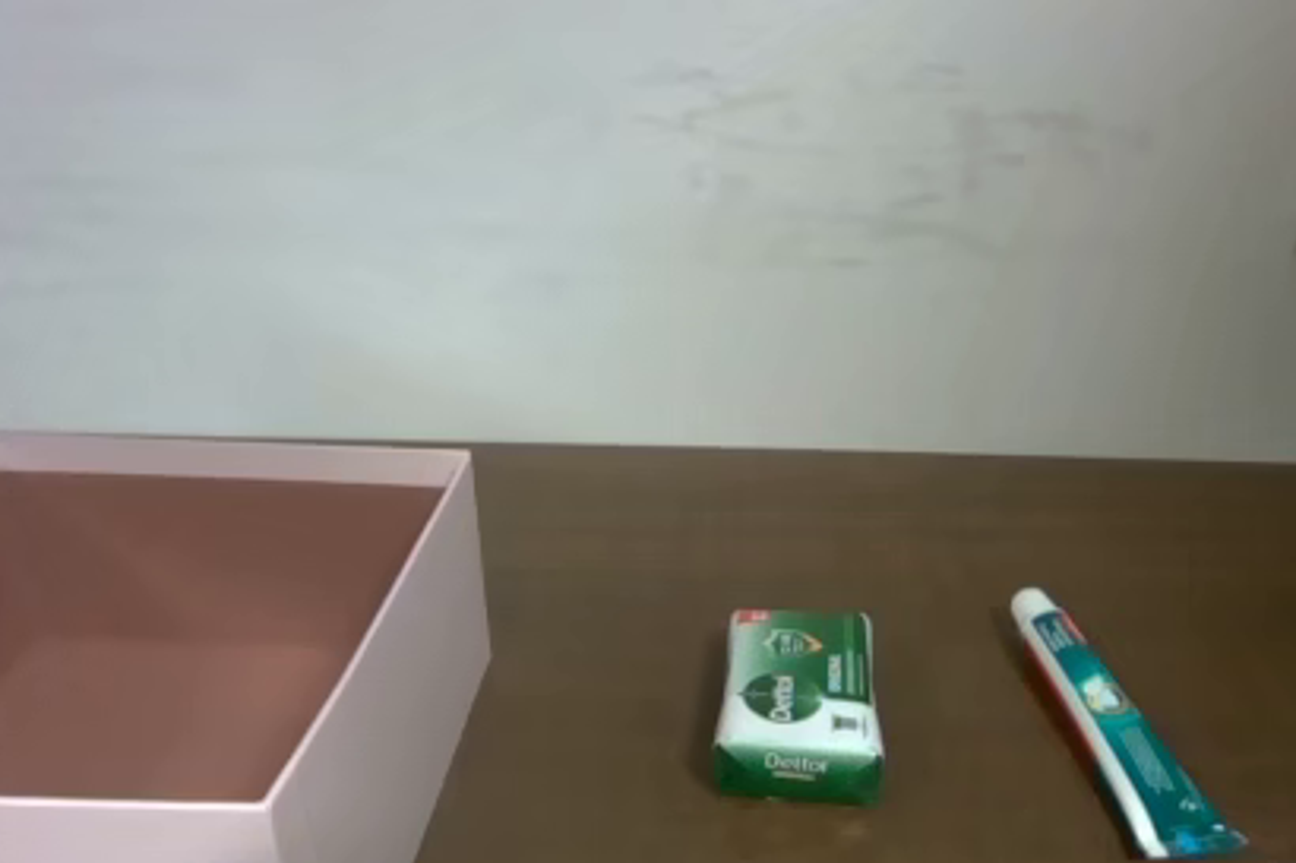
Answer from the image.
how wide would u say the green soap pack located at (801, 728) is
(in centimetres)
5.3 cm
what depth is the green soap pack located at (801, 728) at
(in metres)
0.348 m
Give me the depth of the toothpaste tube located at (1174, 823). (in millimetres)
336 mm
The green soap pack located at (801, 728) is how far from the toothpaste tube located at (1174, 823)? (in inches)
5.0 in
